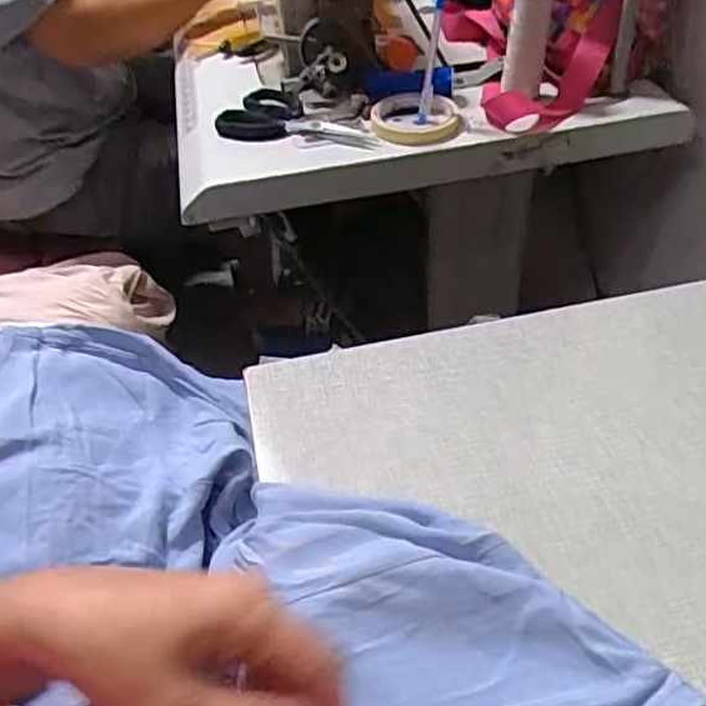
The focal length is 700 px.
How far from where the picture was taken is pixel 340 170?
26.87 inches

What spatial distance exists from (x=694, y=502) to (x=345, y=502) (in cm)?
18.8

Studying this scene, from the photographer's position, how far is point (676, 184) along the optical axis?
82.0cm

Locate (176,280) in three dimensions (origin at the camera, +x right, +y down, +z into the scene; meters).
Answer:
(-0.419, -0.172, 1.665)

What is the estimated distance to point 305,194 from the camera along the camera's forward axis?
27.06 inches

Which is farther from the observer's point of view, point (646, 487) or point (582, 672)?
point (646, 487)

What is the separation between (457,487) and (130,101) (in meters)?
1.014

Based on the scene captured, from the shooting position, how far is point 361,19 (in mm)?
792

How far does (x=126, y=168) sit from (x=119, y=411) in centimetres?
58.7

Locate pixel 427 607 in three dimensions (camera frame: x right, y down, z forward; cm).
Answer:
(3.6, 12.1, 33.3)

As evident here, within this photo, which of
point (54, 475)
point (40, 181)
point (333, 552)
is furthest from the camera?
point (40, 181)

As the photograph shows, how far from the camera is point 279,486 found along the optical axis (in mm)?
395

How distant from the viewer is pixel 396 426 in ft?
1.422

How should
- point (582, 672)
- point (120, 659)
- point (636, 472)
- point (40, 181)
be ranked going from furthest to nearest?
point (40, 181), point (636, 472), point (582, 672), point (120, 659)

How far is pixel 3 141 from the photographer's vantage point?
1013 mm

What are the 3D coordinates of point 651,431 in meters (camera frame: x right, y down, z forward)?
(0.177, 0.047, 0.415)

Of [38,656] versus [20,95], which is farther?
[20,95]

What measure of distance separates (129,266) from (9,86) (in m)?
0.293

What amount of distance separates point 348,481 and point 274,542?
57 millimetres

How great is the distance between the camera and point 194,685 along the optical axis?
9.47 inches

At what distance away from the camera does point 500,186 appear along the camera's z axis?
74.4 cm

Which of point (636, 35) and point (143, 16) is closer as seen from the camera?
point (636, 35)

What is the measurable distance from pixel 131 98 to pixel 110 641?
109.3cm
